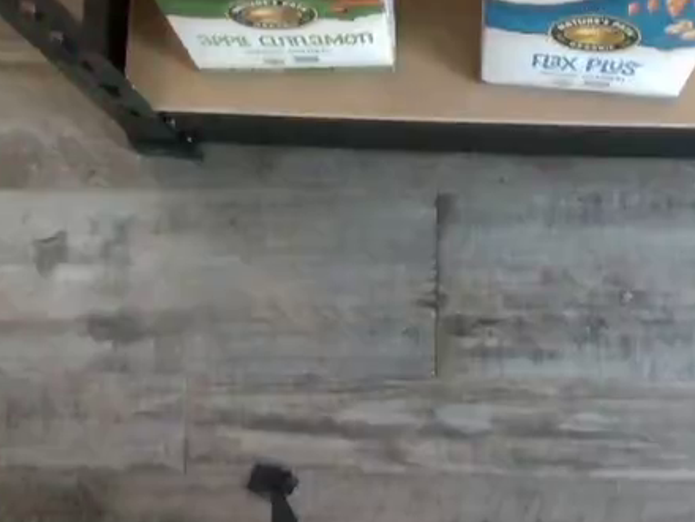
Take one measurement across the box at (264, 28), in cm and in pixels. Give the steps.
True size ≈ 12.5 cm
Edges: (174, 28), (394, 28)
Size in the image = 394 − 174 = 220 px
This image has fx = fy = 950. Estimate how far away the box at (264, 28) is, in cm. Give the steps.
Depth = focal length × true size ÷ size in the image = 950 × 12.5 ÷ 220 = 54.0 cm
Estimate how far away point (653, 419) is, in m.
0.680
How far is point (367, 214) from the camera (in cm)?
69.2
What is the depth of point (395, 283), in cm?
68.9
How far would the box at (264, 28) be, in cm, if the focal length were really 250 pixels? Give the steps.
Depth = focal length × true size ÷ size in the image = 250 × 12.5 ÷ 220 = 14.2 cm
